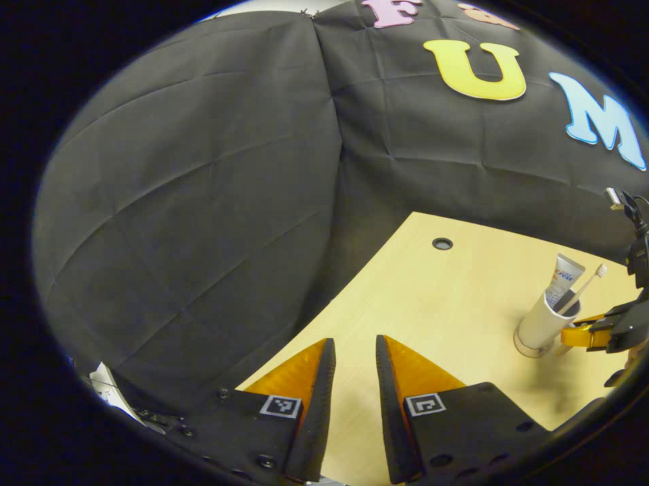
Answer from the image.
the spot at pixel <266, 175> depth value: 760 millimetres.
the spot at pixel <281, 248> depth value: 900 millimetres.
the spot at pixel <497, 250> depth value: 405 millimetres.
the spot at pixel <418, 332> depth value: 289 millimetres.
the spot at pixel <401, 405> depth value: 61 millimetres.
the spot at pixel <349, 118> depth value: 823 millimetres.
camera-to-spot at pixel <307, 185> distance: 899 millimetres.
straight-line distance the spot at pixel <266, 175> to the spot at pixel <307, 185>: 204 millimetres.
